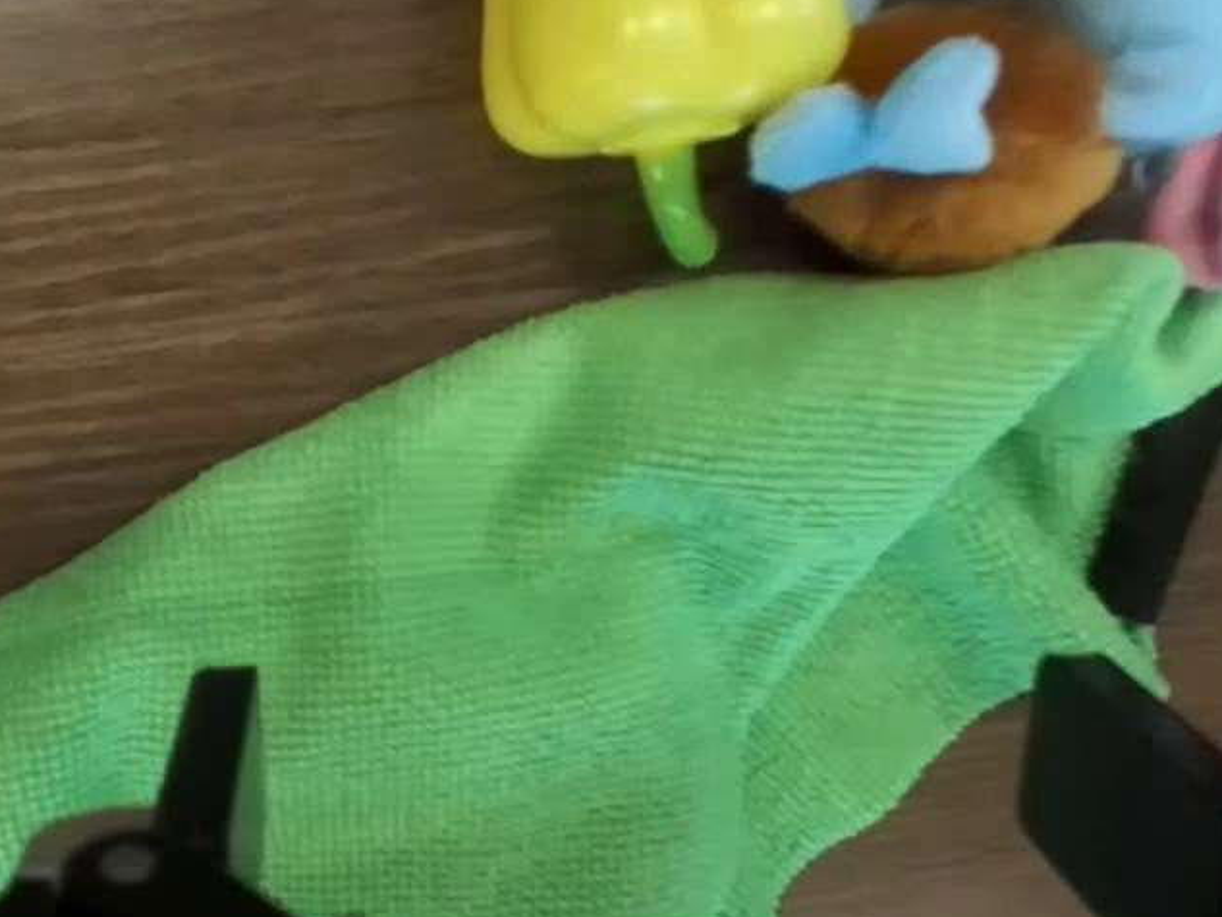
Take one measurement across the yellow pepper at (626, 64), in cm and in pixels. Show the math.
Physical size: about 4.5 cm
Edge pixels: (483, 64), (836, 64)
Size in pixels = 836 - 483 = 353 px
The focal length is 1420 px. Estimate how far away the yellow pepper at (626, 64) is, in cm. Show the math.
Distance = focal length * physical size / size in pixels = 1420 * 4.5 / 353 = 18.1 cm
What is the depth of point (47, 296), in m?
0.213
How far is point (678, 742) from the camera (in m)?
0.196
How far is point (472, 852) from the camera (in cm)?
19.7
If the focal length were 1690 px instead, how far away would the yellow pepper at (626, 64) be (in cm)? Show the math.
Distance = focal length * physical size / size in pixels = 1690 * 4.5 / 353 = 21.5 cm
